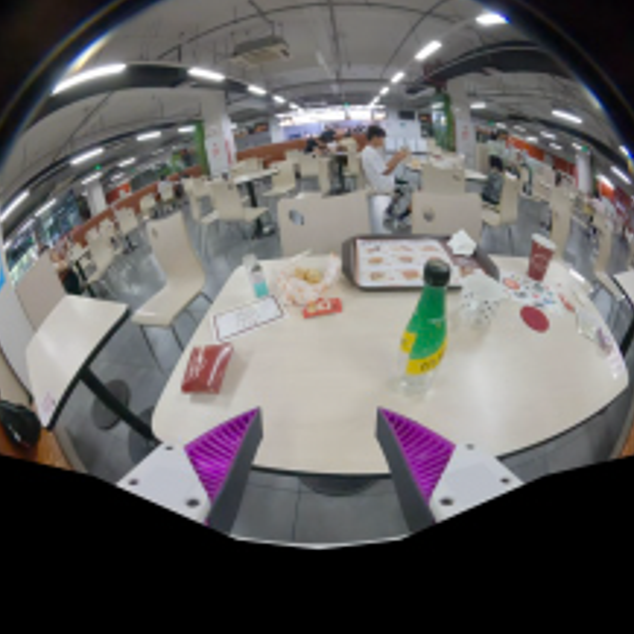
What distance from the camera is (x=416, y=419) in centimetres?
32.8

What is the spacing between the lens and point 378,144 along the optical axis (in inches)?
81.62

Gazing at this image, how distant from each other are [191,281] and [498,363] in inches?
57.46

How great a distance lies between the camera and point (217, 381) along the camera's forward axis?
401mm

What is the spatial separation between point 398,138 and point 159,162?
7.122m

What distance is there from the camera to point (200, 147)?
195.76 inches

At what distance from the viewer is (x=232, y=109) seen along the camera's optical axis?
485.8 cm

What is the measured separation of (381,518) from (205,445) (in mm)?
992

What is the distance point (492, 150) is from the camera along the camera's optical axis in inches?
144.20

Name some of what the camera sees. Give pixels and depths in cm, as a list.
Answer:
- small blue cup (261, 281): 58.9 cm
- round white worktop (328, 387): 39.7 cm
- green bottle (425, 322): 27.3 cm
- person (372, 162): 210.9 cm
- red book (208, 369): 40.6 cm

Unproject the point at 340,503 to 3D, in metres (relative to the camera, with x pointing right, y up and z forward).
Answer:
(0.089, -0.731, 0.795)

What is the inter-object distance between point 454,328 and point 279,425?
1.212 feet

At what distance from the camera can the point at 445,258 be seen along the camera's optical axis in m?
0.634

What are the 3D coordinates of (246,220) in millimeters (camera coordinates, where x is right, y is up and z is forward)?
(-611, 837, 2053)

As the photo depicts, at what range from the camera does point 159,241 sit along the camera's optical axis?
1.191 metres

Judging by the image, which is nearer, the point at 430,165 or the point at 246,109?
the point at 430,165

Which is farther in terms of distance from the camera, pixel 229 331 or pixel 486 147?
pixel 486 147

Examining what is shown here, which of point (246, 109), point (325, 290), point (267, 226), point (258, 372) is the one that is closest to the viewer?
point (258, 372)
